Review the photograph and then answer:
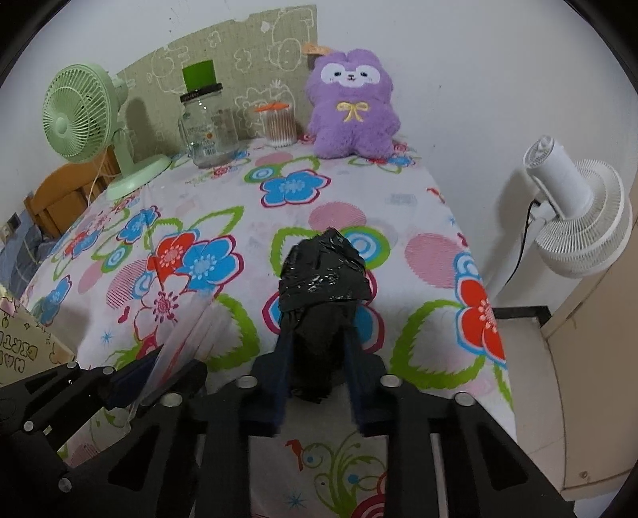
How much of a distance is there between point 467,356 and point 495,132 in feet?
1.700

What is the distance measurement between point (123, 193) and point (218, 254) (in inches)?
14.47

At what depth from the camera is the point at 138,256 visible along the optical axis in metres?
0.223

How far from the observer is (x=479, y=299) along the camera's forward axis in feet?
0.510

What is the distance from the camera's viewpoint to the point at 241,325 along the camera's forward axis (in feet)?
0.518

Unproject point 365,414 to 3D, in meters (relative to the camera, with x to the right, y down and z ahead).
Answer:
(0.015, 0.045, 0.068)

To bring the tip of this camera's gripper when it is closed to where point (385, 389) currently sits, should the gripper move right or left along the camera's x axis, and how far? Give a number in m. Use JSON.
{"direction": "right", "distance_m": 0.022}

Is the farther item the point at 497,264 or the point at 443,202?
the point at 497,264

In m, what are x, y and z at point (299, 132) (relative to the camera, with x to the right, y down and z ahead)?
(-0.035, -0.279, 0.429)

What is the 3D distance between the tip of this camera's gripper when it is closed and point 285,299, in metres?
0.029

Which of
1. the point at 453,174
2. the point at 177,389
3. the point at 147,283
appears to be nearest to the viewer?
the point at 177,389

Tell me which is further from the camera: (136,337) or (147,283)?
(147,283)

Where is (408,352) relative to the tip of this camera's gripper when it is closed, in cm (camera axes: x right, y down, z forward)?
(5.4, 1.1, 0.7)

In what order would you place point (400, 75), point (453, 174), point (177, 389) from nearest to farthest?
point (177, 389) → point (400, 75) → point (453, 174)

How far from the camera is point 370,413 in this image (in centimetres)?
6.8

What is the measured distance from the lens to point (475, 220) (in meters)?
0.536

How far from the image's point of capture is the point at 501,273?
49.0 cm

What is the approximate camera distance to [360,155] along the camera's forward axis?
1.075 feet

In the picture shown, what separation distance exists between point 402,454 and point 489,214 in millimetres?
668

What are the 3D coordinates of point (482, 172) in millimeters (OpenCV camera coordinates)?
(384, -233, 439)

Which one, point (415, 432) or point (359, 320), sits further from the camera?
point (359, 320)

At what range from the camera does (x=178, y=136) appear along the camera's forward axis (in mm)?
447

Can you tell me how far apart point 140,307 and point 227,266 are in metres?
0.090

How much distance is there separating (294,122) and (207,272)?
324 mm

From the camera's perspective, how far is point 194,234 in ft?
0.766

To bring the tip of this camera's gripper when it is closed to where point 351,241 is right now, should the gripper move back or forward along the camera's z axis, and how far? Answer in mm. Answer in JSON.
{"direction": "forward", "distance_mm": 76}

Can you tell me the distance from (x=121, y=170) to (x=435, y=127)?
671 mm
